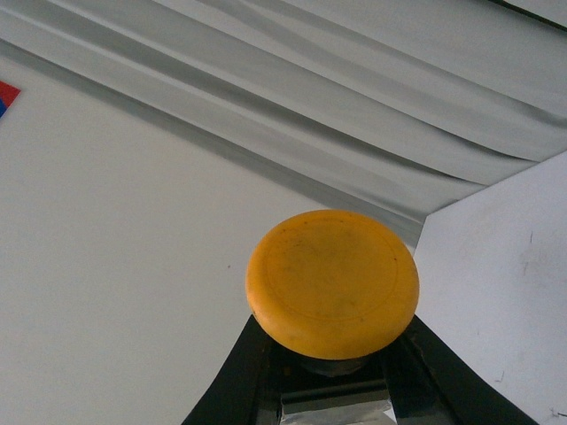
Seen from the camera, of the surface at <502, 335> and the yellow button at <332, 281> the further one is the surface at <502, 335>.
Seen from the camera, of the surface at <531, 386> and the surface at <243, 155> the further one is the surface at <243, 155>.
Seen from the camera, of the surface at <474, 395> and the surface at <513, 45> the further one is the surface at <513, 45>.
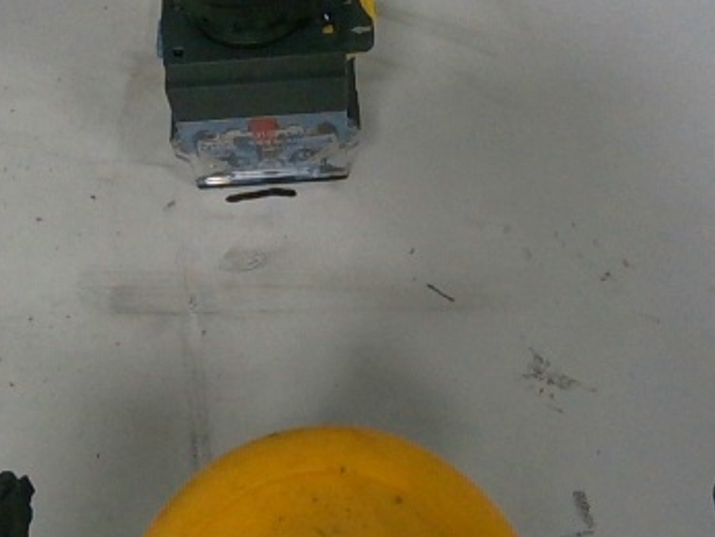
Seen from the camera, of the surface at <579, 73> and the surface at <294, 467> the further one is the surface at <579, 73>.
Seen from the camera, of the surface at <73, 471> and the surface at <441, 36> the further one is the surface at <441, 36>.
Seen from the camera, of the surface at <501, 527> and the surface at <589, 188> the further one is the surface at <589, 188>.
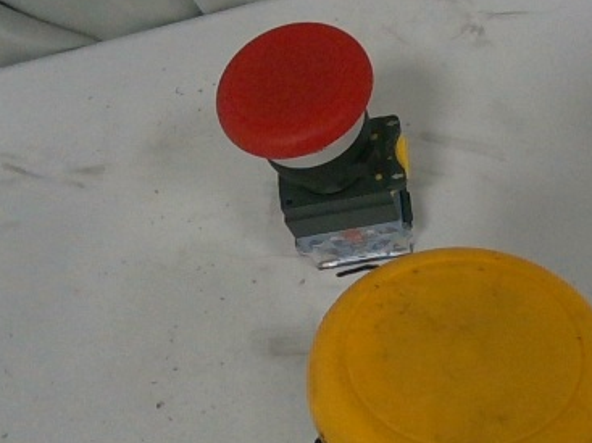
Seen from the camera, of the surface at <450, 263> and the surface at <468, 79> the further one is the surface at <468, 79>.
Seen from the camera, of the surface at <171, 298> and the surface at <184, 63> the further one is the surface at <184, 63>.
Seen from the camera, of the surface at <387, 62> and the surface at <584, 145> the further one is the surface at <387, 62>.
